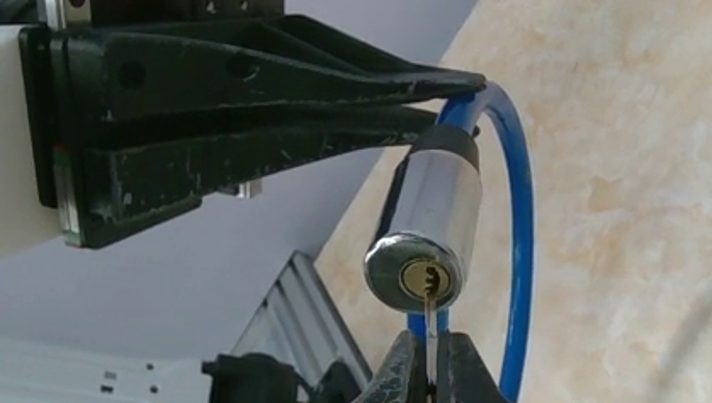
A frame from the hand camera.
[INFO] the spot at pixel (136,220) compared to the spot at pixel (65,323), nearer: The spot at pixel (136,220).
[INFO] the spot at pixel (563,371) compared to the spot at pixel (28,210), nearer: The spot at pixel (28,210).
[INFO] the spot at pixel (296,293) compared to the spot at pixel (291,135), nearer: The spot at pixel (291,135).
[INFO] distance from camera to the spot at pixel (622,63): 21.3in.
